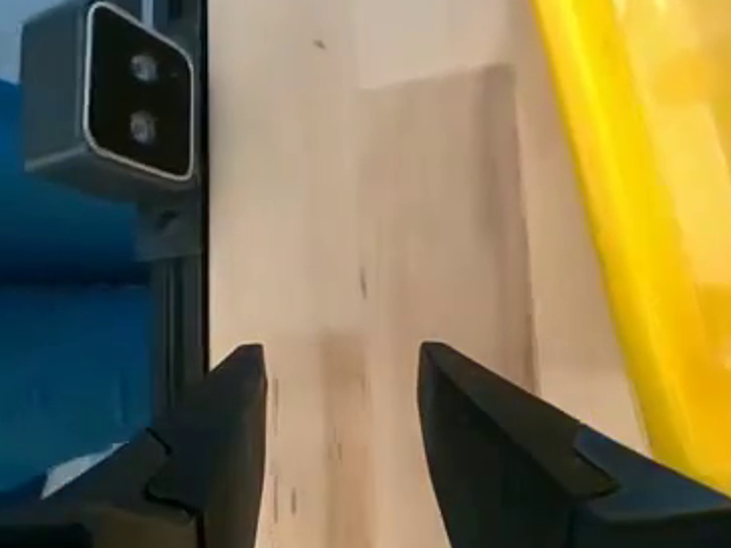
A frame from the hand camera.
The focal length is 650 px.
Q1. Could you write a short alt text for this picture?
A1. A dark two-fingered gripper hangs open over a pale wooden surface beside a bright yellow object.

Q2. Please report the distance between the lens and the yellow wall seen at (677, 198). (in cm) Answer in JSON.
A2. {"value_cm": 15.6}

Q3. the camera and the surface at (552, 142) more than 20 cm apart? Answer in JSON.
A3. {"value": false}

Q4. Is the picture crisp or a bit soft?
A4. Soft and slightly blurry

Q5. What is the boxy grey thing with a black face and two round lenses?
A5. It looks like a camera or sensor mounted on a dark rail.

